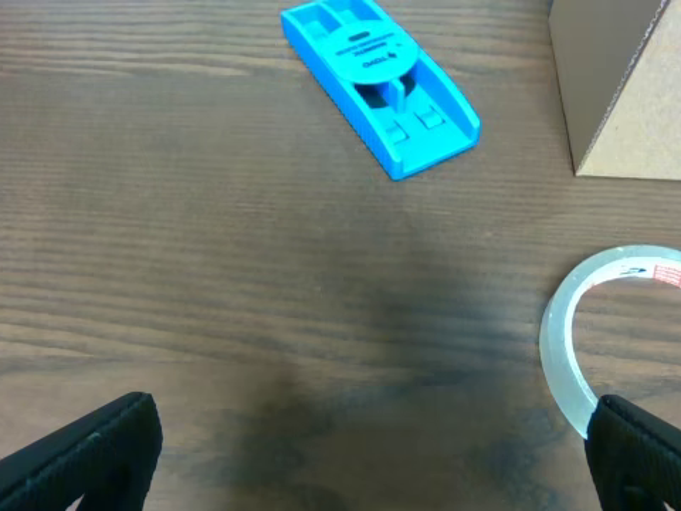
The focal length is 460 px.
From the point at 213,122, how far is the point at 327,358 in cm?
15.5

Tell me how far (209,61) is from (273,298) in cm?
17.5

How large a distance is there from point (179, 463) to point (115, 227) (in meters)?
0.120

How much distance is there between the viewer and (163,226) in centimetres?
23.2

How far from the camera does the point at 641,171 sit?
0.216 m

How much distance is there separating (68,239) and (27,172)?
0.058 m

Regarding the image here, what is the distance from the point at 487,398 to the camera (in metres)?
0.175

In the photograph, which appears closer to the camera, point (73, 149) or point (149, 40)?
point (73, 149)

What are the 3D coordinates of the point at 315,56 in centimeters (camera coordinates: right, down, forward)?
(-1.3, -11.0, 25.5)

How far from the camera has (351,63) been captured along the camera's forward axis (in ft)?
0.801

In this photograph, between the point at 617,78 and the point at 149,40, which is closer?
the point at 617,78

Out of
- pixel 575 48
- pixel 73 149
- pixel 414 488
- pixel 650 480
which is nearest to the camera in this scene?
pixel 650 480

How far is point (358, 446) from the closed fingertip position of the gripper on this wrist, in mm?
84

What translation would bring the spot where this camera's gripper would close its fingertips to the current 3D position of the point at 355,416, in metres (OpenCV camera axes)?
(0.001, 0.028, 0.081)

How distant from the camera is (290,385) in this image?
0.607 ft

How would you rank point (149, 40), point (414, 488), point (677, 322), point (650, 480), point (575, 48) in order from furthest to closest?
point (149, 40), point (575, 48), point (677, 322), point (414, 488), point (650, 480)

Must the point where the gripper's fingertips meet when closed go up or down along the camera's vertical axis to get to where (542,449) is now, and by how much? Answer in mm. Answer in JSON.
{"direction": "down", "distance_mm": 37}

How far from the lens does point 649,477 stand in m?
0.074

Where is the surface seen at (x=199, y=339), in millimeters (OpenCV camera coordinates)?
(-59, 36, 199)

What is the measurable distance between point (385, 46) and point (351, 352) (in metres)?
0.166

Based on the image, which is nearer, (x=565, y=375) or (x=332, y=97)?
(x=565, y=375)

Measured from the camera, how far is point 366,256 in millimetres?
212

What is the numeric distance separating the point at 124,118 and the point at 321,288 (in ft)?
0.543

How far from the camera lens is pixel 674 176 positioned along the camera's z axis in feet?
0.713

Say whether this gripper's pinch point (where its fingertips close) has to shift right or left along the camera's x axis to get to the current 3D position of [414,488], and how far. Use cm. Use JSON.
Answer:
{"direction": "right", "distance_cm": 2.1}

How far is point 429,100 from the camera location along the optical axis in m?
0.248

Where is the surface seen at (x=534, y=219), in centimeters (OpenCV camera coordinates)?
(9.2, -1.7, 21.4)
